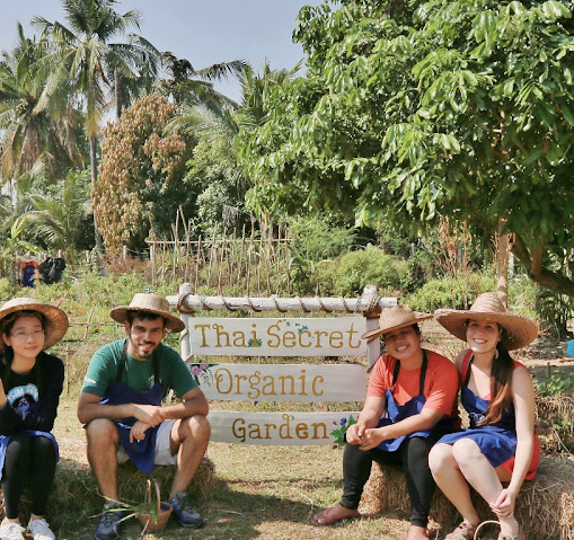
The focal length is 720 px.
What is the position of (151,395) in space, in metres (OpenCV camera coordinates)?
(-0.78, 0.72, 4.08)

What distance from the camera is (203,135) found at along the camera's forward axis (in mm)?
21567

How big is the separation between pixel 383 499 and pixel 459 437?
0.77 meters

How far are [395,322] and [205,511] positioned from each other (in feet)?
5.20

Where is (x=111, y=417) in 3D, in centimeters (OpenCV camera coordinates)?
(-96, 80, 386)

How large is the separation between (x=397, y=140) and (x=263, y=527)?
8.30 ft

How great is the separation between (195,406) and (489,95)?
7.96 ft

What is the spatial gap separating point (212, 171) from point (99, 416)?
57.7 ft

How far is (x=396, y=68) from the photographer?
478 centimetres

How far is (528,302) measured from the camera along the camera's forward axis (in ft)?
36.1

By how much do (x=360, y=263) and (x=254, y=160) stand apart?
327 inches

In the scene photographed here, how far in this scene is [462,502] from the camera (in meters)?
3.57

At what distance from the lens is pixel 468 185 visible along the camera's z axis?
4.50 metres

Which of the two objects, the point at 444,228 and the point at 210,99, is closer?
the point at 444,228

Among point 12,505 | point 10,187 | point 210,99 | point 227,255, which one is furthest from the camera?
point 10,187

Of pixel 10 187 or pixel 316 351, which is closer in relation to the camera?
pixel 316 351

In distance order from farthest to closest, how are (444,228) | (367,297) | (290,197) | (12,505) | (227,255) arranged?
(227,255)
(444,228)
(290,197)
(367,297)
(12,505)

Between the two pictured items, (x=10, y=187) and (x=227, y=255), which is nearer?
(x=227, y=255)

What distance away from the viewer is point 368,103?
5.38m

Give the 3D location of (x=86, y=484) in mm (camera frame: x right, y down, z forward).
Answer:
(-1146, 1224, 4037)

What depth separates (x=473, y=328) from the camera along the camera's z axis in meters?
3.74

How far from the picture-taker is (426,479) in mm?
3666

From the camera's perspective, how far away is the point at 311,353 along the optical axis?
16.4ft
